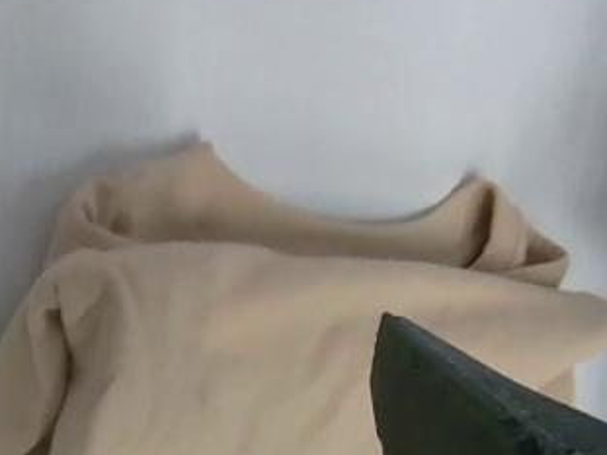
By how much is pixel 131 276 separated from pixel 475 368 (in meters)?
0.10

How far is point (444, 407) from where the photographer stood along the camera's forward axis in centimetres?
12.1

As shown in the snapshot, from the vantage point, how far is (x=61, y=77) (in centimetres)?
19.1

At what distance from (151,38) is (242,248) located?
0.200 ft

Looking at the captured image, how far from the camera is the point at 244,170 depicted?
0.25 metres

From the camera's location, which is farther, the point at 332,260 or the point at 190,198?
the point at 332,260

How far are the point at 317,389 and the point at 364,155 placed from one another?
3.15 inches

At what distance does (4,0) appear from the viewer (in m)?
0.18

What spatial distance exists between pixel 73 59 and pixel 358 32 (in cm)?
10.9

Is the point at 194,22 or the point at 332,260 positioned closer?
the point at 194,22

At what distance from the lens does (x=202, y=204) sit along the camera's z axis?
23.0cm

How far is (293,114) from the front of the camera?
0.26 m

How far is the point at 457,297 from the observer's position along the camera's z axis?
29.9 cm

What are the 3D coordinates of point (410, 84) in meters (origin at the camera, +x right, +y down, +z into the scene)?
(0.035, -0.049, 0.301)

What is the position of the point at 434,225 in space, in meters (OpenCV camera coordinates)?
(0.045, -0.001, 0.321)

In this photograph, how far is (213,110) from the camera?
23.1cm

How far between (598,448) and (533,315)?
23.7 centimetres

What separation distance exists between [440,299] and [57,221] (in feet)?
0.47

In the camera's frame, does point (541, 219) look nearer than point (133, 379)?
No

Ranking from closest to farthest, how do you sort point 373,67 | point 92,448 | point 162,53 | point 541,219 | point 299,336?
point 92,448 → point 162,53 → point 299,336 → point 373,67 → point 541,219

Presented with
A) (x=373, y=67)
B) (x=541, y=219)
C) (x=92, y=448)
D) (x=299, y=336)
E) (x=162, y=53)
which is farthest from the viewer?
(x=541, y=219)

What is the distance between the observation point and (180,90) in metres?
0.22

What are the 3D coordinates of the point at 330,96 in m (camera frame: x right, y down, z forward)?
(0.007, -0.041, 0.269)
